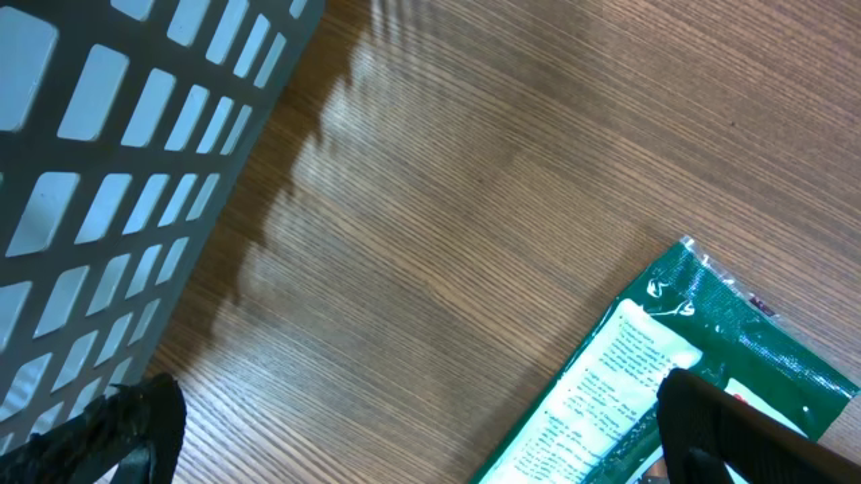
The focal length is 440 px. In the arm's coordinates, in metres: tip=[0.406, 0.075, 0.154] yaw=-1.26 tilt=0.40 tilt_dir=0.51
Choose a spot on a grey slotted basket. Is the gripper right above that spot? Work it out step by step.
Grey slotted basket: pixel (144, 79)
Spot straight below the gripper: (453, 281)
Gap right in the picture ≈ -0.096 m
Gap up in the picture ≈ 0.082 m
Picture right, in the arm's axes = (cos(yaw), sin(yaw)) = (cos(-1.26), sin(-1.26)) = (0.306, -0.952)
Picture up, in the arm's axes = (-sin(yaw), cos(yaw)) = (0.952, 0.306)
Move = gap right · picture right + gap up · picture up = -0.096 · (0.306, -0.952) + 0.082 · (0.952, 0.306) = (0.049, 0.116) m
Target = tip + move = (0.406, 0.075) + (0.049, 0.116) = (0.455, 0.191) m
Length of the move = √(0.049² + 0.116²) = 0.126 m
Lined up (within 0.02 m)? 0.126 ≥ 0.02, so no
